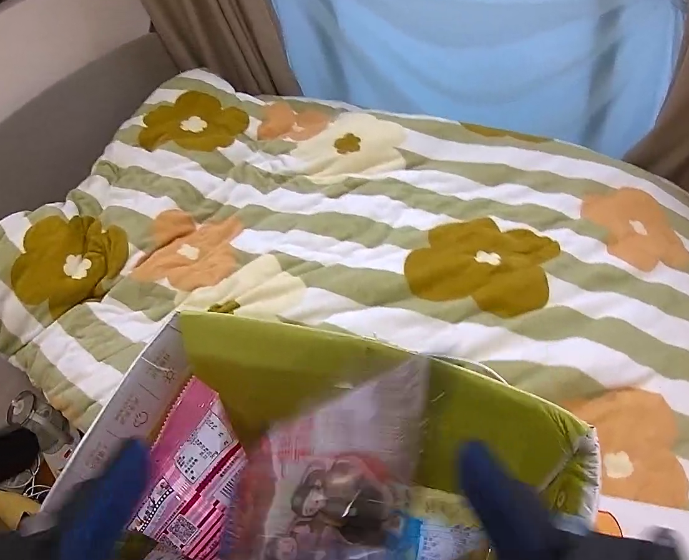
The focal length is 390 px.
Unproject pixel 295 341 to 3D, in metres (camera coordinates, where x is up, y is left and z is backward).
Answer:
(-0.032, 0.026, -0.199)

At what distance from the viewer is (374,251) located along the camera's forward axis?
68.1 centimetres

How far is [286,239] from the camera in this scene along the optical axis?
0.73 meters

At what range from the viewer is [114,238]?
71.9 centimetres

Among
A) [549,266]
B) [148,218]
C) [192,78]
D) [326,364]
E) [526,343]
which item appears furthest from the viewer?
[192,78]

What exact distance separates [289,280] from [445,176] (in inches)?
16.76

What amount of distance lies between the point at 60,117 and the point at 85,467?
1151mm

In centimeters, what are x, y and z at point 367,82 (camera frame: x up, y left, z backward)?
(70.8, -9.8, -123.5)

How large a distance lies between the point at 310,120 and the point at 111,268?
66.2 cm

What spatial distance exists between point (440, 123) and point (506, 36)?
453 mm

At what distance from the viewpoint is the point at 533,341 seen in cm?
51.3

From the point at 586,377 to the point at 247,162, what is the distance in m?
0.85

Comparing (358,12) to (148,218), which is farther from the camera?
(358,12)

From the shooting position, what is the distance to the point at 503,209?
0.72 meters

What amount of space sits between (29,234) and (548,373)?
99.9 cm

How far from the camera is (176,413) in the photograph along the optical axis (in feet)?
0.69

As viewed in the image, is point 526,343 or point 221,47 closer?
point 526,343

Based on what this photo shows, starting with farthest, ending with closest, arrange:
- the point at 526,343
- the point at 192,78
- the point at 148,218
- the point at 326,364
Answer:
the point at 192,78 → the point at 148,218 → the point at 526,343 → the point at 326,364

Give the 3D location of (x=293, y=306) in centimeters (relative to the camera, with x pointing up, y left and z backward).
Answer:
(-4.3, 8.2, -61.3)

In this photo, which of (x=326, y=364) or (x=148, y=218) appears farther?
(x=148, y=218)

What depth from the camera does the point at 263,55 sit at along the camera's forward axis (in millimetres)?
1163

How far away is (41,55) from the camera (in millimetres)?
738

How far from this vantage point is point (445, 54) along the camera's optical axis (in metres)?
1.07
